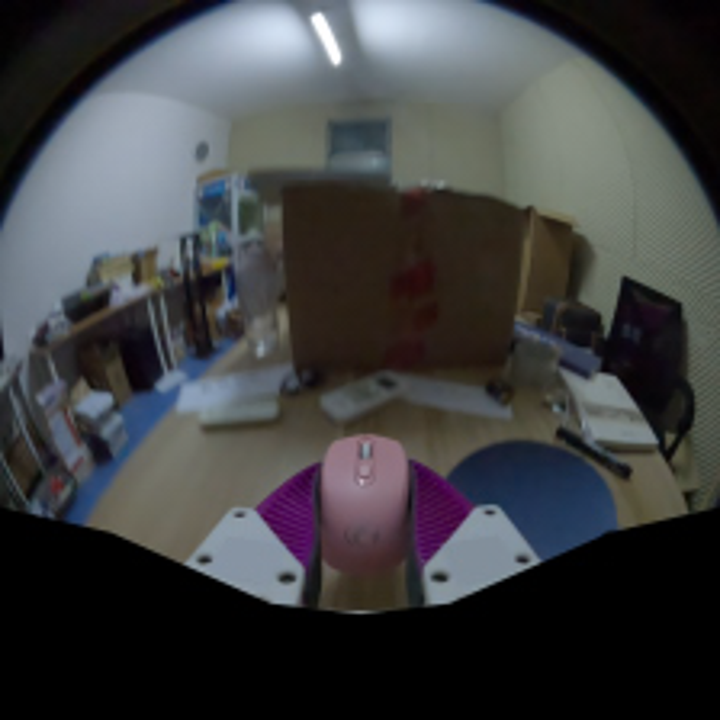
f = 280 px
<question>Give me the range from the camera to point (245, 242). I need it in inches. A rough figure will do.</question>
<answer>115 in.</answer>
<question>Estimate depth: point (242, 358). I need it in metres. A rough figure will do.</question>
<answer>0.56 m.</answer>
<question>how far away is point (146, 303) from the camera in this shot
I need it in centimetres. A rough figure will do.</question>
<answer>204 cm.</answer>
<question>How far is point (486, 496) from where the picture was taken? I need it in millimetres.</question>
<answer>239 mm.</answer>
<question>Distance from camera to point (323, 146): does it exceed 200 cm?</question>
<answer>Yes.</answer>
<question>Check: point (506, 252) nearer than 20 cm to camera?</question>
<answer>No.</answer>
